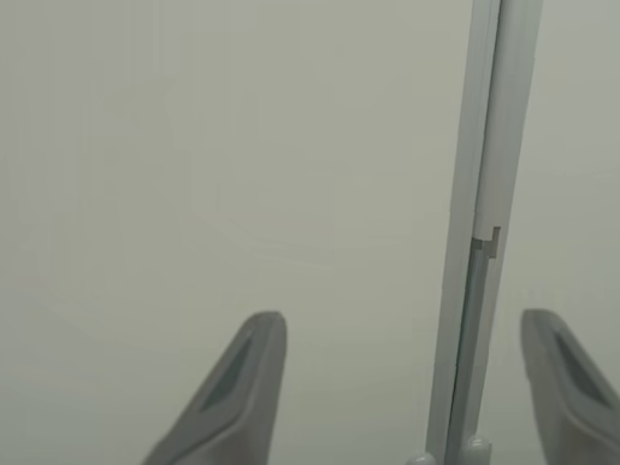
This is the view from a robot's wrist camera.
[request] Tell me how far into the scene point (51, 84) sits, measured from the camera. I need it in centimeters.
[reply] The camera is 45.6 centimeters from point (51, 84).
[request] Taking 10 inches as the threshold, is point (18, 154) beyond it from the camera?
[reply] Yep.
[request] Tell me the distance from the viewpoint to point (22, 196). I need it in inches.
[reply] 18.5 inches.
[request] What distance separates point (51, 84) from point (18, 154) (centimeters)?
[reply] ~5.5 centimeters
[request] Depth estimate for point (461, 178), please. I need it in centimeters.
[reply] I'd estimate 56.2 centimeters.
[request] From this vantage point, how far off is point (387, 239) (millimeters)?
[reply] Looks like 553 millimeters.
